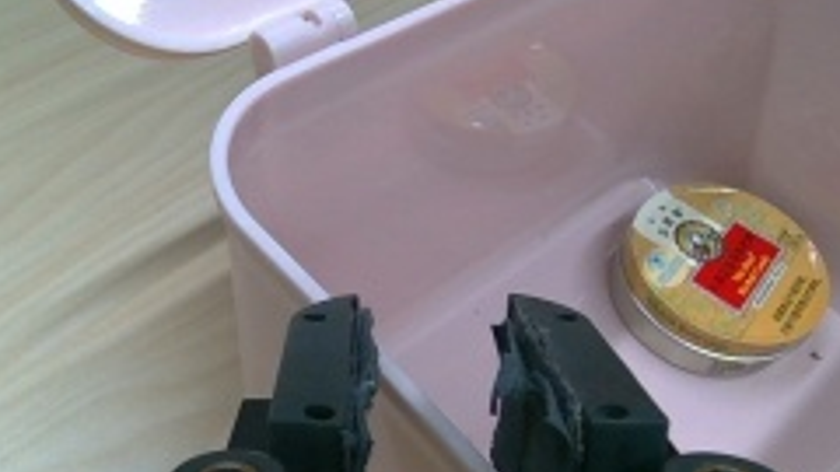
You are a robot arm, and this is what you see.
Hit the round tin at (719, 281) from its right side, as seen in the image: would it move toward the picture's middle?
Yes.
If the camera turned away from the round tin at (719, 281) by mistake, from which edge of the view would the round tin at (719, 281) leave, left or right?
Right.
